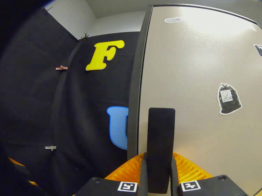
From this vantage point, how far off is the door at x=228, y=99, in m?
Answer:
Approximately 0.114 m
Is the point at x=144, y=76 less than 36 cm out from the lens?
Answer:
Yes
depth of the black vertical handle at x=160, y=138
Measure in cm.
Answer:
Approximately 11.0 cm
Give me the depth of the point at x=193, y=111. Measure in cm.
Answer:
Approximately 13.0 cm
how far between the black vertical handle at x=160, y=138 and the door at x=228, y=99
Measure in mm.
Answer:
Approximately 119 mm
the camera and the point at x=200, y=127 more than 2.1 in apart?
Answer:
Yes
